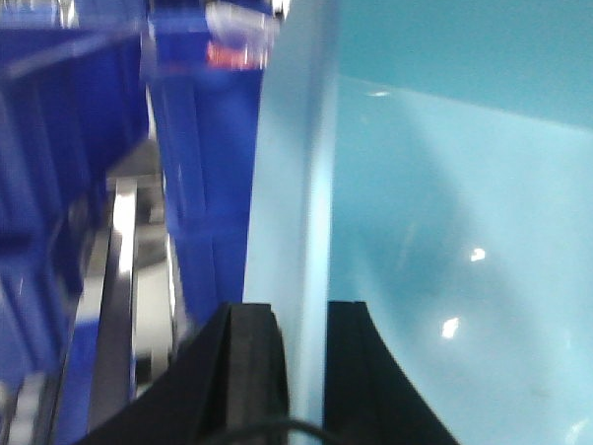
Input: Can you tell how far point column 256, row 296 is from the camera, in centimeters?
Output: 17.5 centimeters
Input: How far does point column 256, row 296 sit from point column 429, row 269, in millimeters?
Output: 91 millimeters
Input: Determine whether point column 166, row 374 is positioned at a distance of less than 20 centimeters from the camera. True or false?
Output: true
